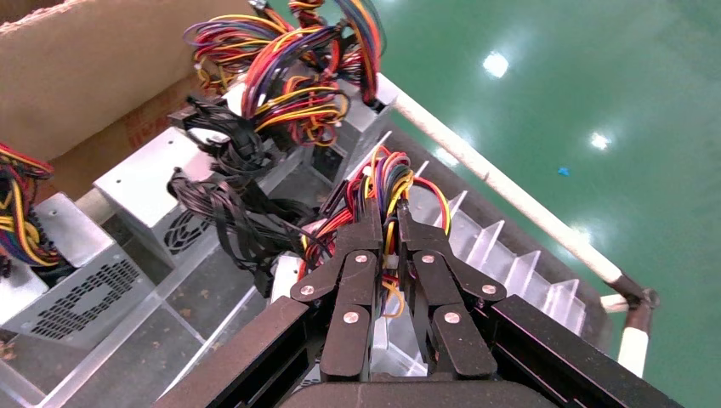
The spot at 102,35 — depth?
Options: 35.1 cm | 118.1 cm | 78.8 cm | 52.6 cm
35.1 cm
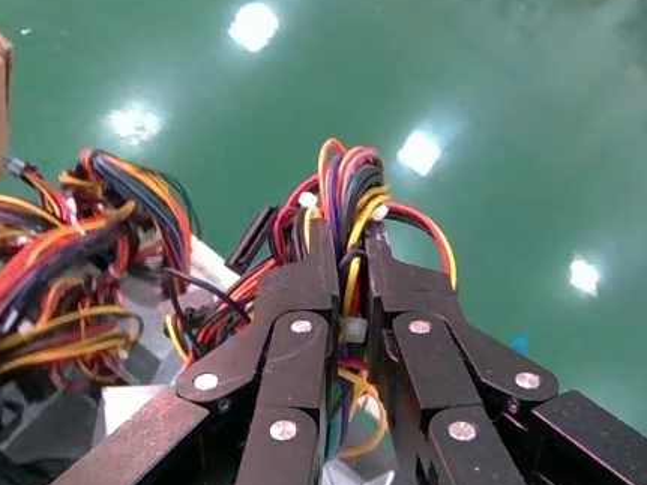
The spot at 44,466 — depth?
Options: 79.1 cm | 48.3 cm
48.3 cm
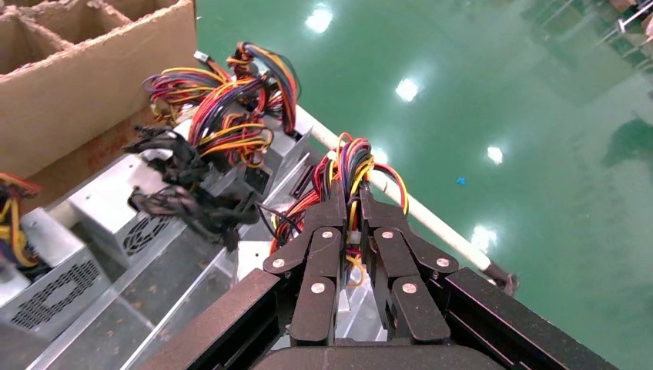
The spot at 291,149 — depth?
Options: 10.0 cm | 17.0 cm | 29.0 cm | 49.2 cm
49.2 cm
